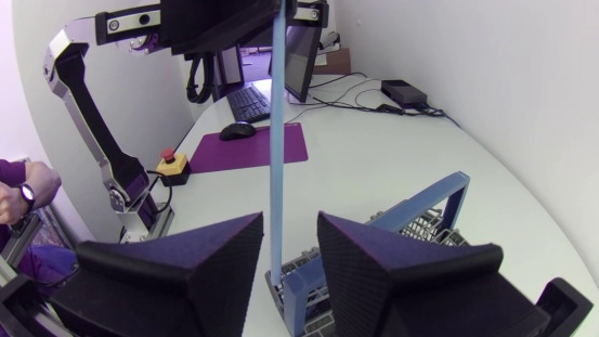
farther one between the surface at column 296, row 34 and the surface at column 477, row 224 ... The surface at column 296, row 34.
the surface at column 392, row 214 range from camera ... 7.0 inches.
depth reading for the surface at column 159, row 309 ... 1.4 inches.
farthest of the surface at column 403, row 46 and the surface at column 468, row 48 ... The surface at column 403, row 46.
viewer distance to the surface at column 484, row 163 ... 21.8 inches.
